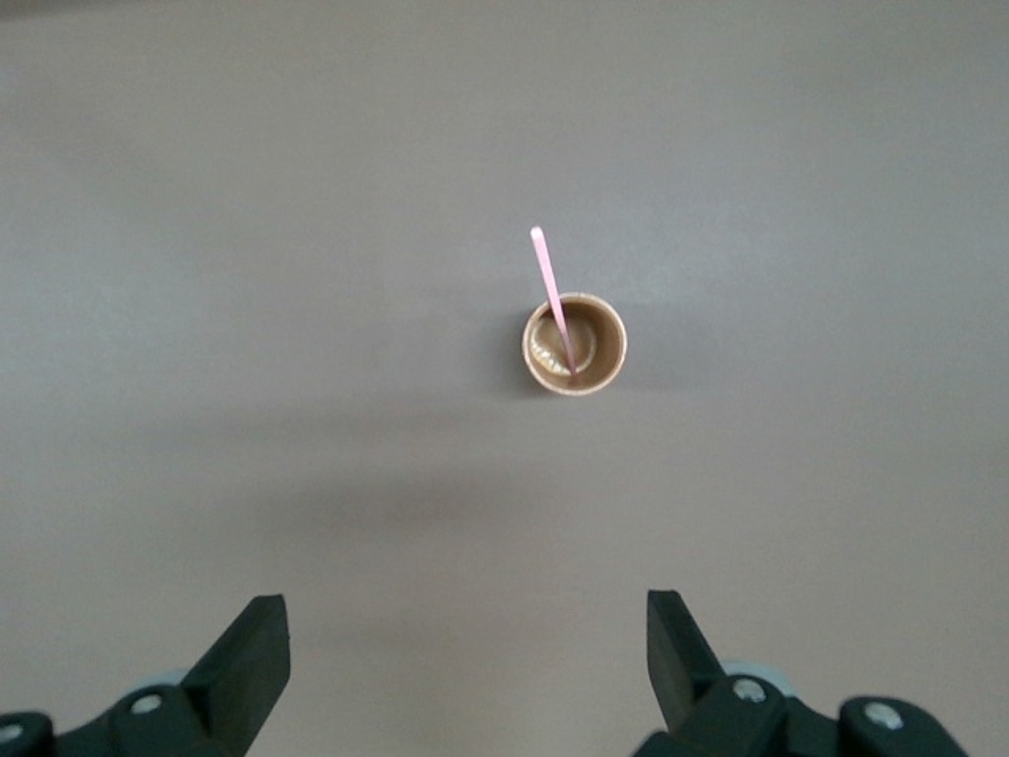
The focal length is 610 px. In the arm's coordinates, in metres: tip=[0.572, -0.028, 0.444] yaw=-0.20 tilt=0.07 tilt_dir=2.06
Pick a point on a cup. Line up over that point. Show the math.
Cup: at (590, 339)
Where the gripper would land: (512, 411)
Error right in the image ≈ 0.076 m
Error up in the image ≈ 0.071 m
Image right, in the arm's axes = (cos(yaw), sin(yaw)) = (cos(-0.20), sin(-0.20)) = (0.980, -0.199)
Image up, in the arm's axes = (-sin(yaw), cos(yaw)) = (0.199, 0.980)
Move = error right · image right + error up · image up = 0.076 · (0.980, -0.199) + 0.071 · (0.199, 0.980) = (0.089, 0.054) m
Target = tip + move = (0.572, -0.028) + (0.089, 0.054) = (0.661, 0.026) m
Length of the move = √(0.089² + 0.054²) = 0.104 m
Lined up before the move (within 0.02 m)? 0.104 ≥ 0.02, so no
